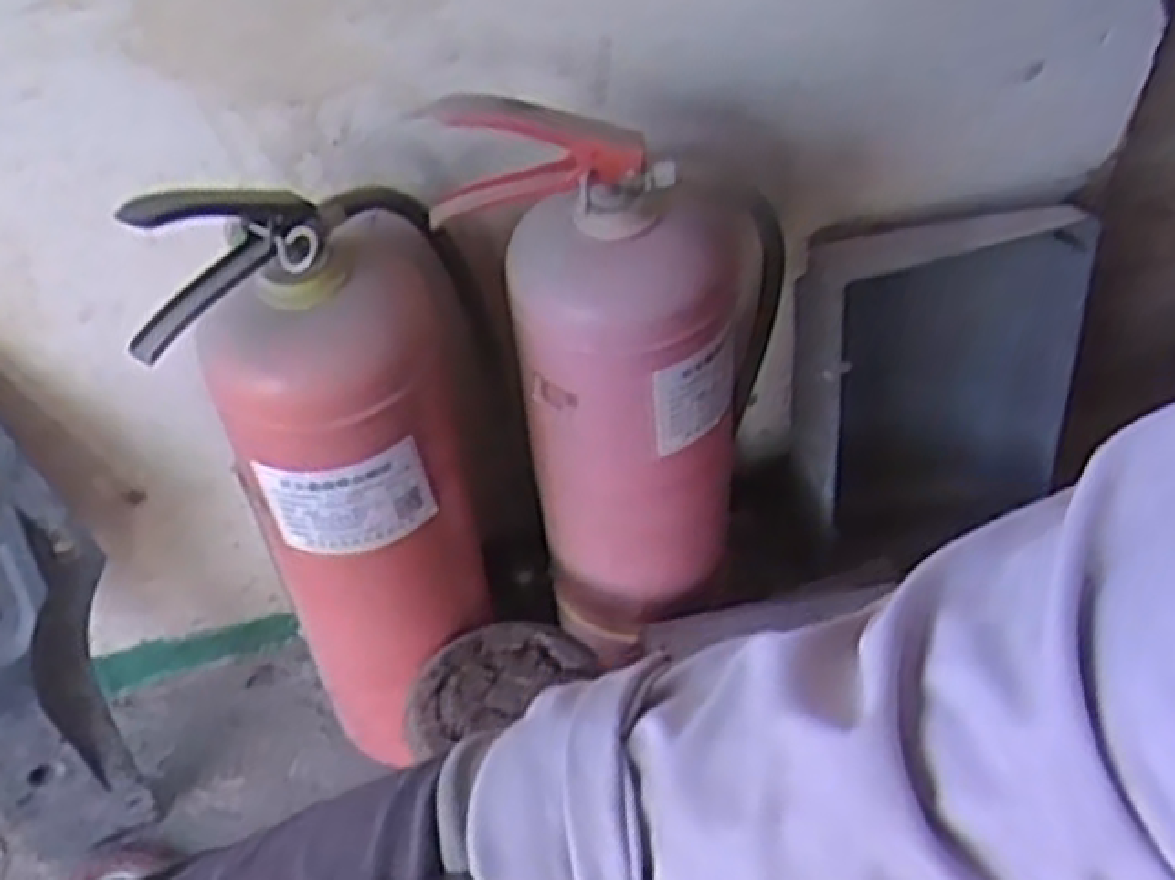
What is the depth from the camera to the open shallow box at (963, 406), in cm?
90.1
